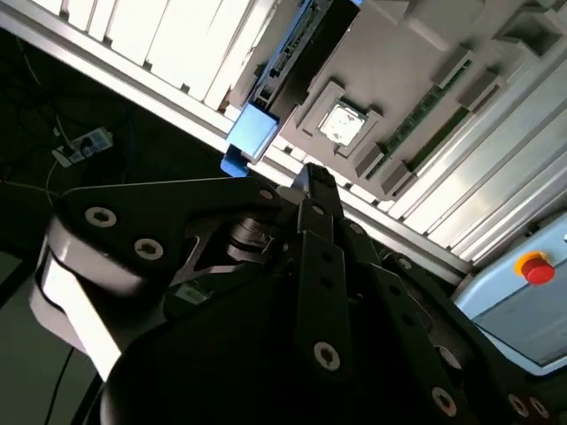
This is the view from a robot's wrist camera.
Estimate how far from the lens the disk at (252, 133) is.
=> 19.8 cm.
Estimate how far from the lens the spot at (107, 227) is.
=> 7.5 cm.
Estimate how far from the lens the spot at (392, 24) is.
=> 29.9 cm.
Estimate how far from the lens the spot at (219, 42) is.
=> 31.9 cm.
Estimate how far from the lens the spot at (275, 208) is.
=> 11.6 cm.
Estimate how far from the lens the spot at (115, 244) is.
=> 7.2 cm.
